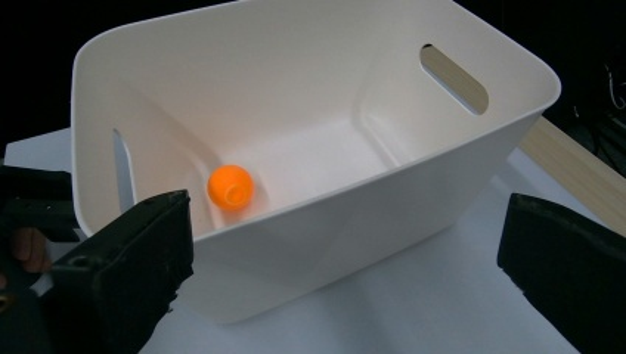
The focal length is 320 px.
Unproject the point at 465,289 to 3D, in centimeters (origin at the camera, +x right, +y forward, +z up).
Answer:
(12.3, 25.7, -9.1)

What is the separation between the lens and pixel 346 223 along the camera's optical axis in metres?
0.17

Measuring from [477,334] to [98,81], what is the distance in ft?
1.05

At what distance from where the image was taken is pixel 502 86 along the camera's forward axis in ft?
0.73

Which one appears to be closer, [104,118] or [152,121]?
[104,118]

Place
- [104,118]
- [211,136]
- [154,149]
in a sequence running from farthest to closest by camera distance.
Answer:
[211,136] > [154,149] > [104,118]

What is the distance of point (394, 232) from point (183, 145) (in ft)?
0.69

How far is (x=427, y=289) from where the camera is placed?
0.845ft

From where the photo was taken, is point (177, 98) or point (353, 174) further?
point (353, 174)

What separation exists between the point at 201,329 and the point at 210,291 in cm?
9.5

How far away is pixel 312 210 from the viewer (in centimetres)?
13.7

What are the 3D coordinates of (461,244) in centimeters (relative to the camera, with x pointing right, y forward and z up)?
(13.1, 28.1, -5.9)

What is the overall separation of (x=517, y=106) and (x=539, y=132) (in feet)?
0.78

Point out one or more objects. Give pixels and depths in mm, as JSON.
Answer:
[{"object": "orange ball", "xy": [231, 186], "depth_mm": 286}]

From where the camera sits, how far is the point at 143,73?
24.0 cm

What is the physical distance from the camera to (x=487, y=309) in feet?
0.81

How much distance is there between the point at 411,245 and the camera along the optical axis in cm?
26.9

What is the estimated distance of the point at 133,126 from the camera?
0.24 metres
